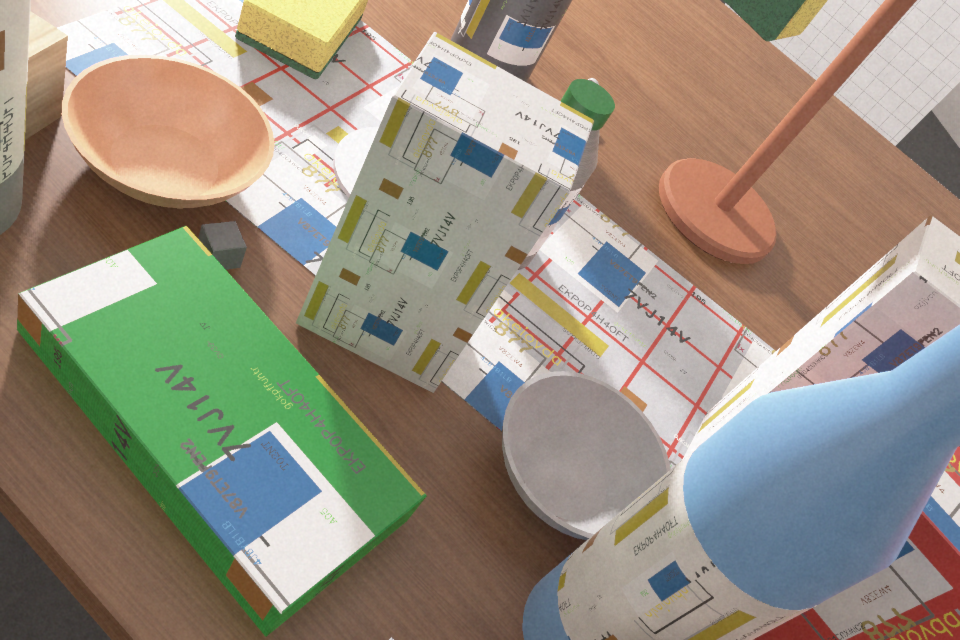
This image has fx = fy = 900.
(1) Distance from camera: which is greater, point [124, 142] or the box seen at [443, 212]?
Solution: Point [124, 142].
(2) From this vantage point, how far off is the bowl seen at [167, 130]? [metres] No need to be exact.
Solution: Somewhere near 0.56 meters.
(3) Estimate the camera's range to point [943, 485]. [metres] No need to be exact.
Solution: Maybe 0.39 meters.
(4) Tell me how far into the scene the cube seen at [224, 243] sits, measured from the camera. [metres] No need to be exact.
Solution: That's 0.51 meters.
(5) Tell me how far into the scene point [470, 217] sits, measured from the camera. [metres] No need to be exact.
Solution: Point [470, 217] sits about 0.43 meters away.
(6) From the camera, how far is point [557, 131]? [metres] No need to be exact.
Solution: 0.43 meters, roughly.
